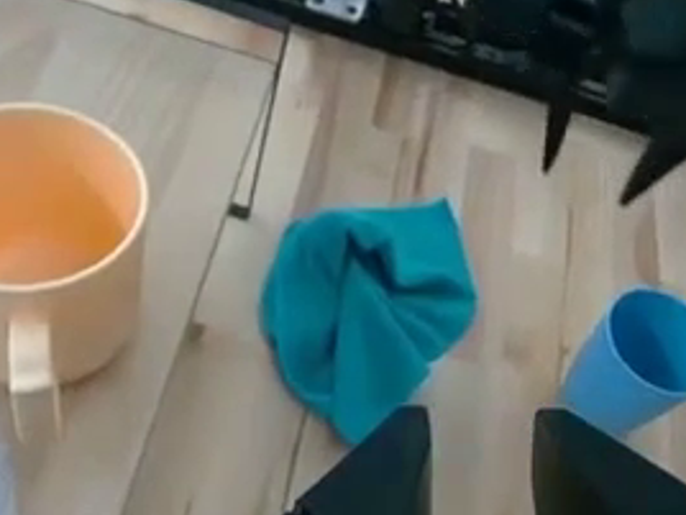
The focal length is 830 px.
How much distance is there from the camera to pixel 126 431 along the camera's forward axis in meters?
0.391

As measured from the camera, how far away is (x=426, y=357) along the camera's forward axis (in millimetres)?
588

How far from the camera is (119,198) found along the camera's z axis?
367 mm

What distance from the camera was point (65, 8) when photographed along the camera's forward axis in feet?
1.675

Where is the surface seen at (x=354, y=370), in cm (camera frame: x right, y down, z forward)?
(0.9, 7.6, 55.4)

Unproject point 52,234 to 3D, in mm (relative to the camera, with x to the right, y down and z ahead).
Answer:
(-133, -10, 394)

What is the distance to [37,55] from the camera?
19.27 inches

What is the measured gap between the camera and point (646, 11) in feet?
1.167

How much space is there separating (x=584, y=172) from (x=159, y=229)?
44.4cm

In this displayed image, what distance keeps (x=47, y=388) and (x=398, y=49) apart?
546 millimetres

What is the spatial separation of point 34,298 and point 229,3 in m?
0.497

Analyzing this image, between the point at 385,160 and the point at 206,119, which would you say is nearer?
the point at 206,119

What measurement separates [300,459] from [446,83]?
0.395 m

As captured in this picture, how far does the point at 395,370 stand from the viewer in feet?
1.811

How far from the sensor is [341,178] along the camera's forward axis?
2.230 feet

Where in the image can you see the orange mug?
[21,234]

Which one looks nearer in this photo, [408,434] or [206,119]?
[408,434]
